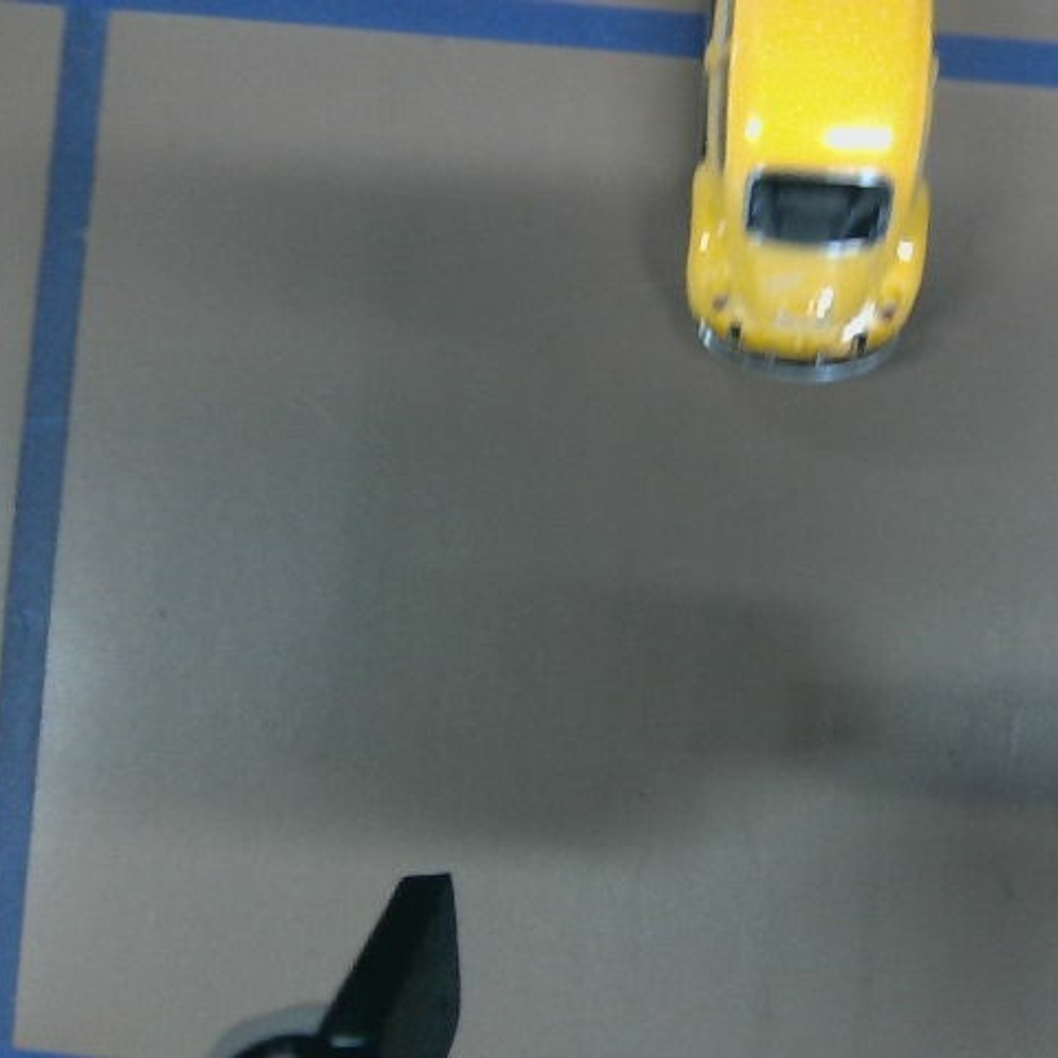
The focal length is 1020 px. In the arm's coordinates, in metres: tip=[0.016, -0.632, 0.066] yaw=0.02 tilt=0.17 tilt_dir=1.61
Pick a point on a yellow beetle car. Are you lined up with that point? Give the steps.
Yellow beetle car: at (810, 225)
Going straight down, the gripper lands at: (741, 814)
Error right in the image ≈ 0.012 m
Error up in the image ≈ 0.111 m
Image right, in the arm's axes = (cos(yaw), sin(yaw)) = (cos(0.02), sin(0.02)) = (1.000, 0.020)
Image up, in the arm's axes = (-sin(yaw), cos(yaw)) = (-0.020, 1.000)
Move = error right × image right + error up × image up = 0.012 × (1.000, 0.020) + 0.111 × (-0.020, 1.000) = (0.010, 0.111) m
Goal = tip + move = (0.016, -0.632) + (0.010, 0.111) = (0.026, -0.521) m
Distance to move = √(0.010² + 0.111²) = 0.111 m
Lined up (within 0.02 m)? 0.111 ≥ 0.02, so no
